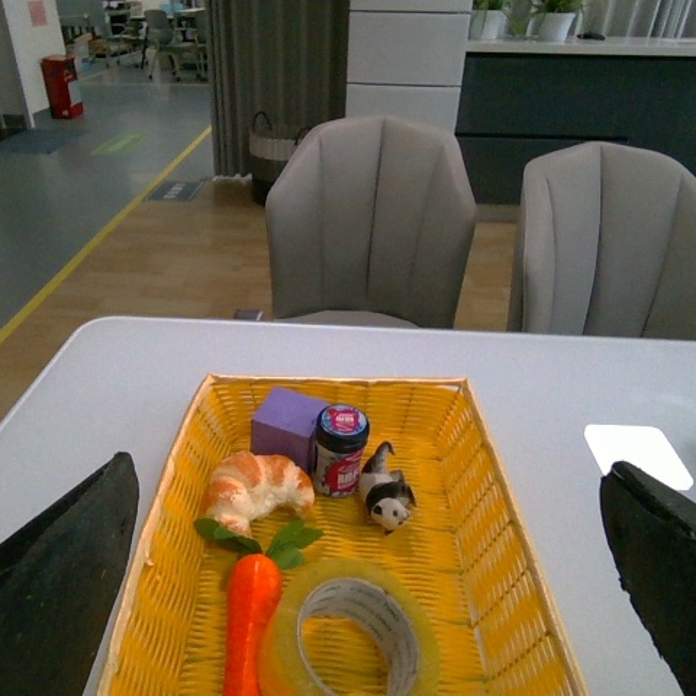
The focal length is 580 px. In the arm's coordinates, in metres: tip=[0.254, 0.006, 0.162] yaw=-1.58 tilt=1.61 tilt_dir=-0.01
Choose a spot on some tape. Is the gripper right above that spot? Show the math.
Tape: at (355, 590)
Where the gripper would land: below the image
Gap right in the image ≈ 0.030 m
Gap up in the image ≈ 0.195 m
Image right, in the arm's axes = (cos(yaw), sin(yaw)) = (cos(-1.58), sin(-1.58)) = (-0.009, -1.000)
Image up, in the arm's axes = (-sin(yaw), cos(yaw)) = (1.000, -0.009)
Move = gap right × image right + gap up × image up = 0.030 × (-0.009, -1.000) + 0.195 × (1.000, -0.009) = (0.195, -0.032) m
Target = tip + move = (0.254, 0.006) + (0.195, -0.032) = (0.449, -0.026) m
Distance to move = √(0.195² + (-0.032)²) = 0.198 m
Lined up (within 0.02 m)? 0.198 ≥ 0.02, so no
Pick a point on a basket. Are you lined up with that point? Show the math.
Basket: at (461, 557)
Where the gripper would land: below the image
Gap right in the image ≈ 0.129 m
Gap up in the image ≈ 0.271 m
Image right, in the arm's axes = (cos(yaw), sin(yaw)) = (cos(-1.58), sin(-1.58)) = (-0.009, -1.000)
Image up, in the arm's axes = (-sin(yaw), cos(yaw)) = (1.000, -0.009)
Move = gap right × image right + gap up × image up = 0.129 × (-0.009, -1.000) + 0.271 × (1.000, -0.009) = (0.270, -0.131) m
Target = tip + move = (0.254, 0.006) + (0.270, -0.131) = (0.524, -0.125) m
Distance to move = √(0.270² + (-0.131)²) = 0.300 m
Lined up (within 0.02 m)? 0.300 ≥ 0.02, so no
